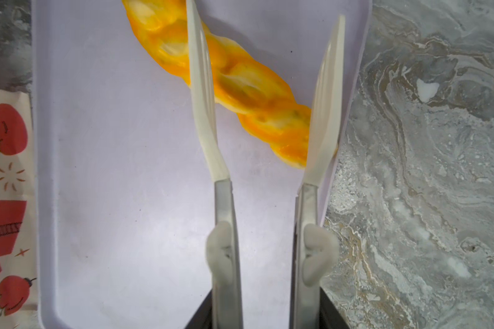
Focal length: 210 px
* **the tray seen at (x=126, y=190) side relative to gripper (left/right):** Left
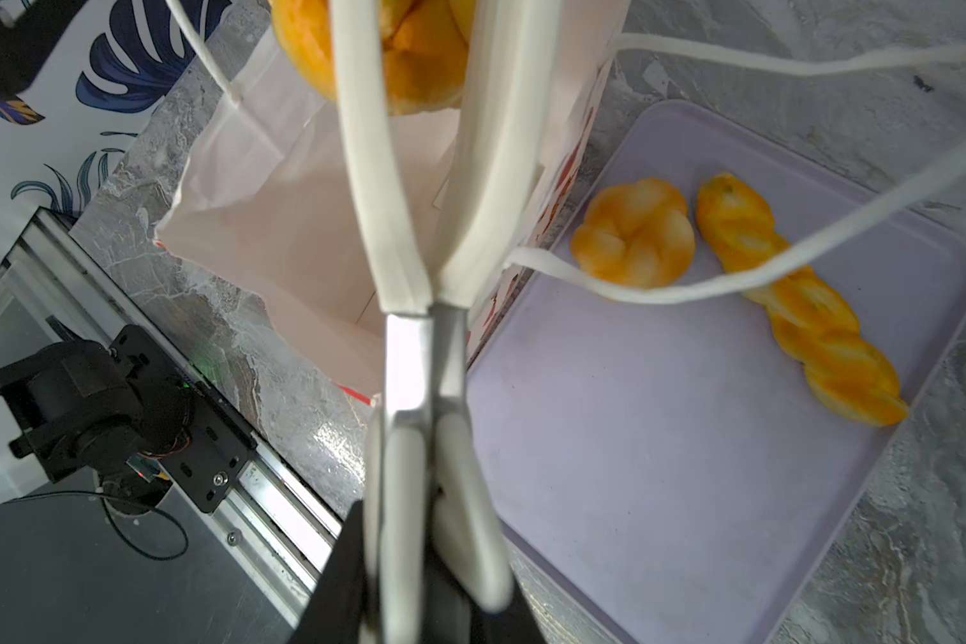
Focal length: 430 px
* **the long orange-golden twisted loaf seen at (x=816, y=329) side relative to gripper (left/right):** Right
